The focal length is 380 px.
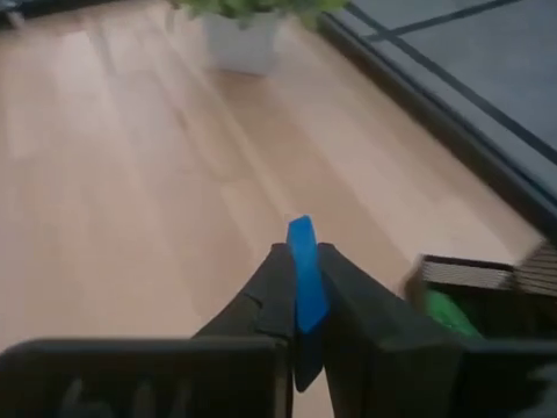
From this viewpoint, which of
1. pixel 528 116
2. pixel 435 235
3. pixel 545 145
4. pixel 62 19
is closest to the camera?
pixel 435 235

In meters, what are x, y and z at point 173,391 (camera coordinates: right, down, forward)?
(-0.010, 0.017, 0.034)

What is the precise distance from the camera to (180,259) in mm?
253

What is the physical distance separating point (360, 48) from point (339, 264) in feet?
1.145

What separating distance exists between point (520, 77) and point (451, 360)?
2292 mm

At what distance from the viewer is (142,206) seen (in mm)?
279

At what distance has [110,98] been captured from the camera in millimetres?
353

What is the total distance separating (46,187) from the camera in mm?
285

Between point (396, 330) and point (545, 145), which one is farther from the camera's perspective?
point (545, 145)

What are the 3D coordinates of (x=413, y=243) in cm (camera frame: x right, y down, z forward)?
(9.4, 2.4, 26.7)

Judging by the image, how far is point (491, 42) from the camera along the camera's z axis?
2077 millimetres

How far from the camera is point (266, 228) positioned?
27.0 cm

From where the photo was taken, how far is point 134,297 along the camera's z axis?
235mm

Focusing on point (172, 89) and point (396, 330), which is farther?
point (172, 89)

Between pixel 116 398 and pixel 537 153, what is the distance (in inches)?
74.21

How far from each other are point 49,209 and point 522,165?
1.176 feet

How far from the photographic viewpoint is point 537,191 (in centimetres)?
27.7

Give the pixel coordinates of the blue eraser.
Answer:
(302, 289)
